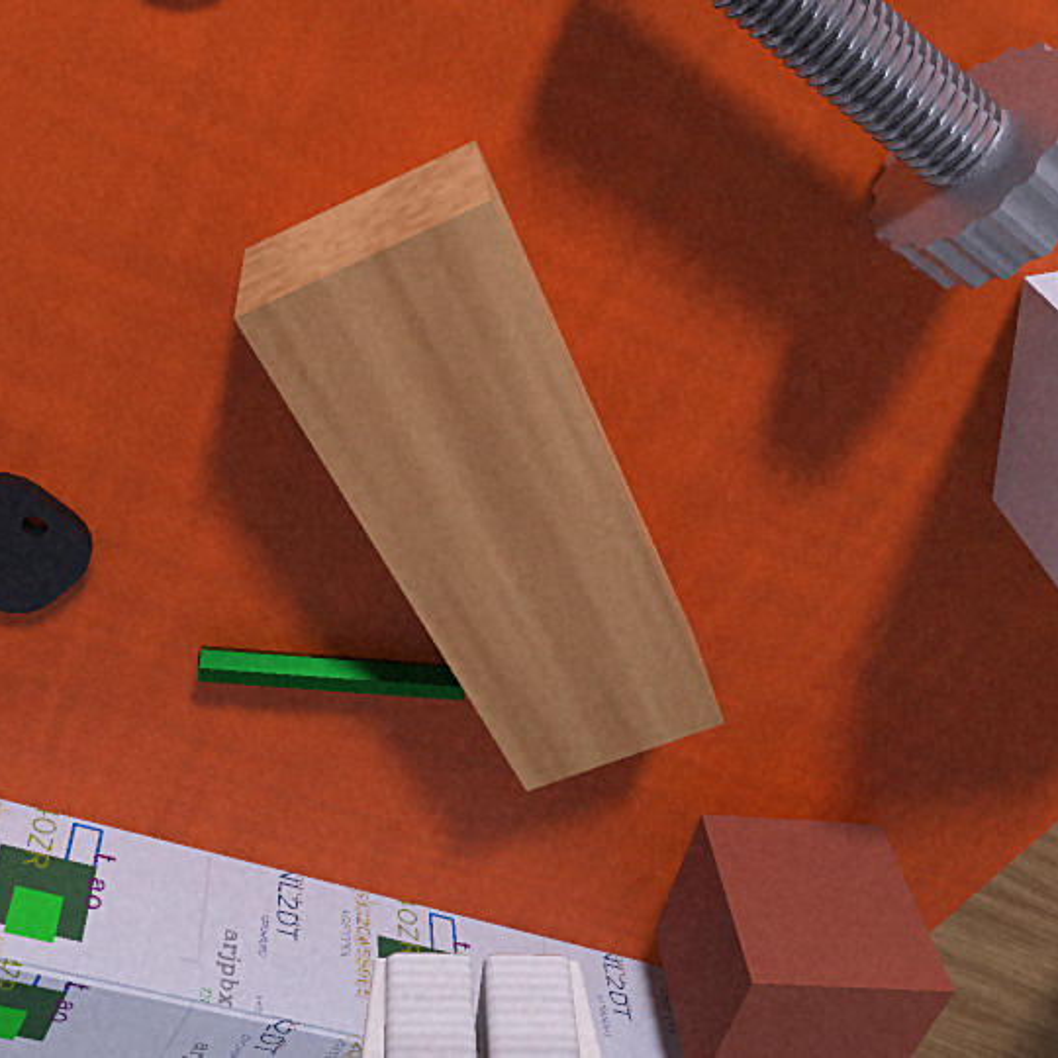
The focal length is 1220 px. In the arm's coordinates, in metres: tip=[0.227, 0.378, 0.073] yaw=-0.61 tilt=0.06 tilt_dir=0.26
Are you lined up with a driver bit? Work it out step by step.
Driver bit: pixel (328, 673)
Spot straight below the gripper: (431, 574)
Error right in the image ≈ -0.015 m
Error up in the image ≈ -0.034 m
Image right, in the arm's axes = (cos(yaw), sin(yaw)) = (cos(-0.61), sin(-0.61)) = (0.820, -0.573)
Image up, in the arm's axes = (-sin(yaw), cos(yaw)) = (0.573, 0.820)
Move = error right × image right + error up × image up = -0.015 × (0.820, -0.573) + (-0.034) × (0.573, 0.820) = (-0.032, -0.019) m
New position = tip + move = (0.227, 0.378) + (-0.032, -0.019) = (0.195, 0.359) m
Distance to move = √((-0.032)² + (-0.019)²) = 0.037 m
Lined up (within 0.02 m)? 0.037 ≥ 0.02, so no
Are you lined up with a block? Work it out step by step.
Block: pixel (479, 465)
Spot straight below the gripper: (431, 574)
Error right in the image ≈ 0.006 m
Error up in the image ≈ 0.019 m
Image right, in the arm's axes = (cos(yaw), sin(yaw)) = (cos(-0.61), sin(-0.61)) = (0.820, -0.573)
Image up, in the arm's axes = (-sin(yaw), cos(yaw)) = (0.573, 0.820)
Move = error right × image right + error up × image up = 0.006 × (0.820, -0.573) + 0.019 × (0.573, 0.820) = (0.016, 0.012) m
New position = tip + move = (0.227, 0.378) + (0.016, 0.012) = (0.243, 0.390) m
Distance to move = √(0.016² + 0.012²) = 0.02000 m
Lined up (within 0.02 m)? 0.02000 ≥ 0.02, so no
